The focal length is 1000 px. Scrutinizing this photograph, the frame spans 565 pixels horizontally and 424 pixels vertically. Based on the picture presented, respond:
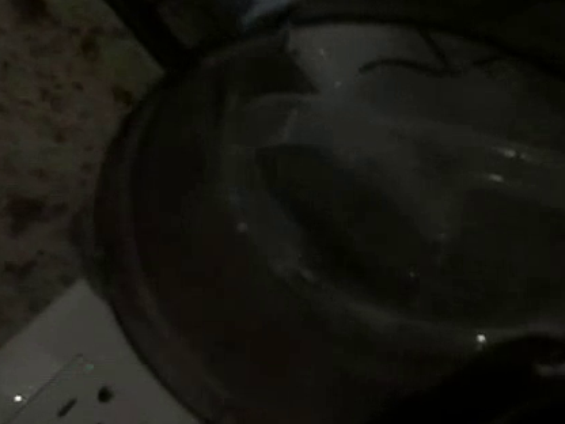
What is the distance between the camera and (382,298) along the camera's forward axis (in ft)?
0.72

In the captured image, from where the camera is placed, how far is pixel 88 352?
14.35 inches

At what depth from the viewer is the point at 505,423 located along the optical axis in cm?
10.7

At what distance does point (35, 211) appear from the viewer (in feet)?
1.21

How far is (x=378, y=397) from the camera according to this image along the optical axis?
0.695 feet

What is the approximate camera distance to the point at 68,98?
0.38 m

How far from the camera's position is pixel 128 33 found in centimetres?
39.2

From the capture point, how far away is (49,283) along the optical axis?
1.202ft
